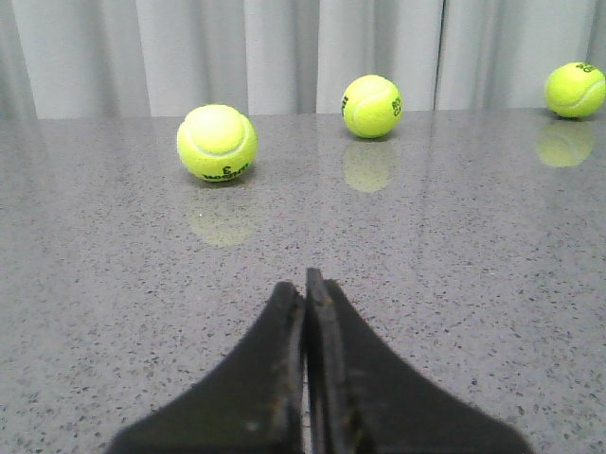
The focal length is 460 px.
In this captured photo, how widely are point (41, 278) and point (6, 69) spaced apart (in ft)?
1.592

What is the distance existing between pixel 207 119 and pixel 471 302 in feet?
0.860

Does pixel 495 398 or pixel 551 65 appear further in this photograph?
pixel 551 65

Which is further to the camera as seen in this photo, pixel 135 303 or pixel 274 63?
pixel 274 63

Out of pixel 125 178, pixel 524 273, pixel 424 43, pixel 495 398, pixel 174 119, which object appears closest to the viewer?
pixel 495 398

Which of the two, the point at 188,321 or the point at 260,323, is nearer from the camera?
the point at 260,323

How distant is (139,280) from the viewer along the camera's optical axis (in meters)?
0.284

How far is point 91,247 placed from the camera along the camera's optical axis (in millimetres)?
325

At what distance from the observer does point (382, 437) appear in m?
0.058

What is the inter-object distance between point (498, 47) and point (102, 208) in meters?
0.554

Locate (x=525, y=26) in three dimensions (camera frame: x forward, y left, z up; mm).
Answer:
(629, -297, 241)

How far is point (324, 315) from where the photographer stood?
10.0 cm

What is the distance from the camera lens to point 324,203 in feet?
1.245

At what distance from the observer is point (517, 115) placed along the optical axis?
1.996ft

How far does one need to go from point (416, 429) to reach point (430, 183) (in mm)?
365

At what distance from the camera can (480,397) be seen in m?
0.194

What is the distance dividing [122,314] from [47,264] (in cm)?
9.0

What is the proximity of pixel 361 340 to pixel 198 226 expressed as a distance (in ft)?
0.902

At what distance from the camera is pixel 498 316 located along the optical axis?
0.240 meters

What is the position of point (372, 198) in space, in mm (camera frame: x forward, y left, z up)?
(386, -57, 7)

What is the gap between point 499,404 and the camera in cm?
19.0

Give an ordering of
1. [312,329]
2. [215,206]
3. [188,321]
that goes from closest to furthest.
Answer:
[312,329]
[188,321]
[215,206]

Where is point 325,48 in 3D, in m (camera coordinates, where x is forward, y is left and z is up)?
(0.620, -0.028, 0.210)
